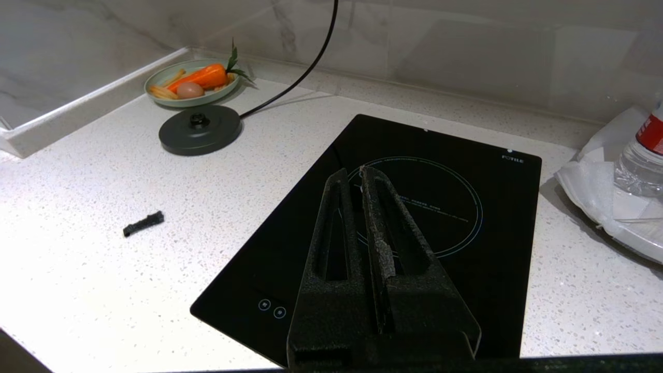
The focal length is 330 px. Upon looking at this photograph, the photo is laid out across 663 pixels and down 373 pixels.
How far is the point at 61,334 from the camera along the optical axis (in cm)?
33.3

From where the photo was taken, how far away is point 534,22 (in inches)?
18.06

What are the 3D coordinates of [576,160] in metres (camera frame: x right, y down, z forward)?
(0.338, -0.038, 0.470)

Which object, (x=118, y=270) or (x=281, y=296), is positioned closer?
(x=281, y=296)

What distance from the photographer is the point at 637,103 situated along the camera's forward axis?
1.514 ft

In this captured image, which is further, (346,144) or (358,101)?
(358,101)

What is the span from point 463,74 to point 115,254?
558 mm

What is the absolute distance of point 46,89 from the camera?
0.561 metres

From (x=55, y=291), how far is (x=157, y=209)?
139mm

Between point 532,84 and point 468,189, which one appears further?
point 532,84

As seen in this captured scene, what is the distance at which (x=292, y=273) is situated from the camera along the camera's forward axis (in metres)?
0.369

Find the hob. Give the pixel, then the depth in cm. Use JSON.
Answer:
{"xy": [466, 171], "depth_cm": 47.9}

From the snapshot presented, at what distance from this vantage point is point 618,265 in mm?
367

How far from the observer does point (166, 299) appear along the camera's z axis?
356 mm

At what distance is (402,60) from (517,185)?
0.280m

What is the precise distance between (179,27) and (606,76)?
31.33 inches

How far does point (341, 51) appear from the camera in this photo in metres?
0.618

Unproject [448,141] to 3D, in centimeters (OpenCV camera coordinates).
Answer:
(17.8, -7.2, 52.8)
